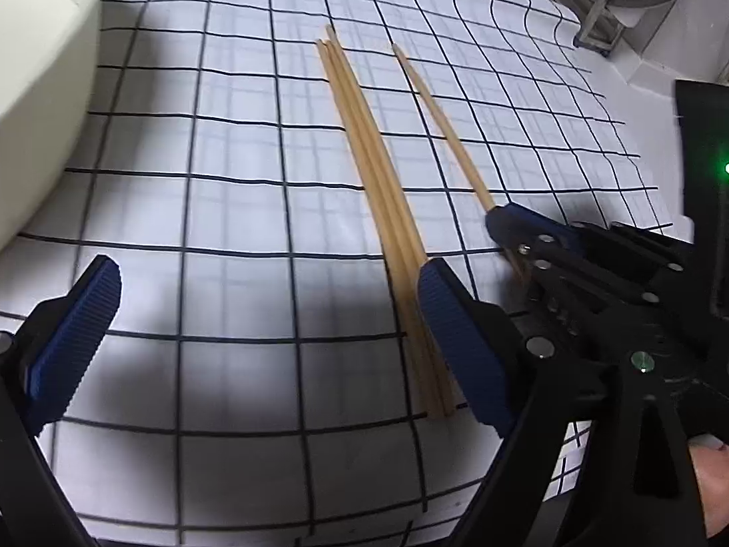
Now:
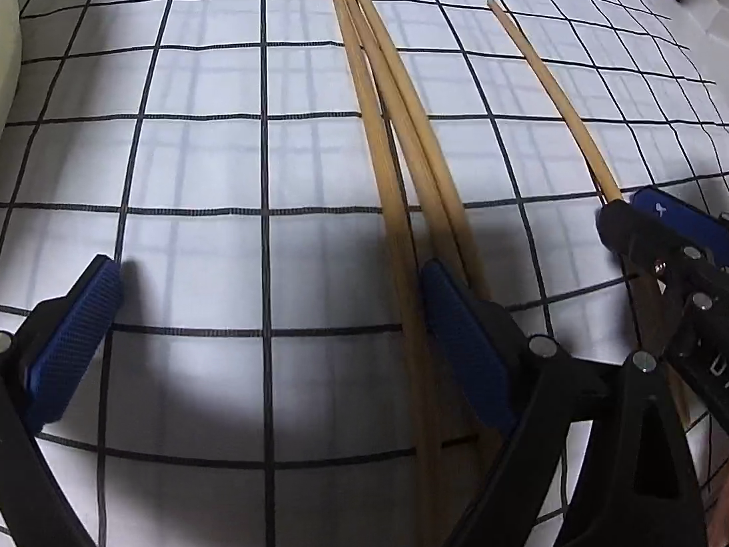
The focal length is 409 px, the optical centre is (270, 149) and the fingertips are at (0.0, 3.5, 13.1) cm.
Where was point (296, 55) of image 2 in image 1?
[298, 86]
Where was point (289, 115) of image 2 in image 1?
[296, 125]
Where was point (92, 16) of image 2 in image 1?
[142, 38]
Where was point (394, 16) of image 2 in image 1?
[365, 63]
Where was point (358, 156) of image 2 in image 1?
[342, 154]
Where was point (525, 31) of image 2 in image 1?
[460, 80]
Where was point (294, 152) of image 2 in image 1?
[300, 149]
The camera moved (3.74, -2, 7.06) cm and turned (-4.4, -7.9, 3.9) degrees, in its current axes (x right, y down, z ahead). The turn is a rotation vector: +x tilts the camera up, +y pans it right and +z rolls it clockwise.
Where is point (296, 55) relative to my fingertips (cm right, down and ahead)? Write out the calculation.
Same point in image 1: (298, 86)
Lens distortion: small
Corrected for the turn = (298, 86) rotated by (4.4, 7.9, -3.9) degrees = (351, 48)
Disparity in x = 351 - 296 = 55 px
Pixels from centre = 351 - 270 = 81 px
Depth = (focal length * move right - pixels from centre * move ahead) / disparity = (409 * 3.74 - 81 * 7.06) / 55 = (1529.66 - 571.86) / 55 = 957.8 / 55 = 17.4 cm
Right of the camera = (x - centre x) * depth / focal length = (296 - 270) * 17.4 / 409 = 1.1 cm
Down from the camera = (y - centre y) * depth / focal length = (55 - 149) * 17.4 / 409 = -4.0 cm
Offset = (right, down, depth) - fingertips = (1.1, -4.0, 17.4) - (0.0, 3.5, 13.1) = (1.1, -7.5, 4.3) cm
Between the fingers? no
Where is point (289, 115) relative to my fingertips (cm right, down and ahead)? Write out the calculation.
Same point in image 1: (296, 125)
Lens distortion: small
Corrected for the turn = (296, 125) rotated by (4.4, 7.9, -3.9) degrees = (351, 89)
Disparity in x = 351 - 289 = 62 px
Pixels from centre = 351 - 270 = 81 px
Depth = (focal length * move right - pixels from centre * move ahead) / disparity = (409 * 3.74 - 81 * 7.06) / 62 = (1529.66 - 571.86) / 62 = 957.8 / 62 = 15.4 cm
Right of the camera = (x - centre x) * depth / focal length = (289 - 270) * 15.4 / 409 = 0.7 cm
Down from the camera = (y - centre y) * depth / focal length = (115 - 149) * 15.4 / 409 = -1.3 cm
Offset = (right, down, depth) - fingertips = (0.7, -1.3, 15.4) - (0.0, 3.5, 13.1) = (0.7, -4.8, 2.3) cm
Between the fingers? no
